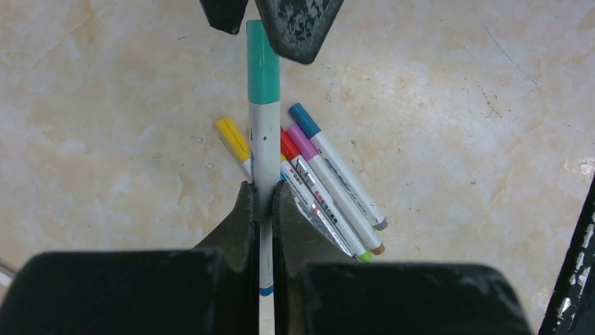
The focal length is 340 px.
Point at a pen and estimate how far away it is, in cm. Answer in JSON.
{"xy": [350, 182], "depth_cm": 26.8}
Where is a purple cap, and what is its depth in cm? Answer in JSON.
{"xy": [308, 151], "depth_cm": 27.3}
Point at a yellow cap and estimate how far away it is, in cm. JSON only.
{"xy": [225, 124], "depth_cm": 27.9}
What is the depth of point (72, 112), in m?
0.30
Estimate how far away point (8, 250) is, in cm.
29.1
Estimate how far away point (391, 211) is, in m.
0.28
